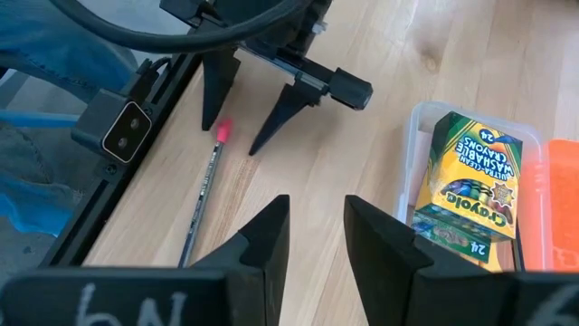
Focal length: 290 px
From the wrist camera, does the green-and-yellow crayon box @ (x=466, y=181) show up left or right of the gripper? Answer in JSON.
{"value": "right"}

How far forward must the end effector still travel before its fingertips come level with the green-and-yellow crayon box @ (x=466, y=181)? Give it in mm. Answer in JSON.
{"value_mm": 129}

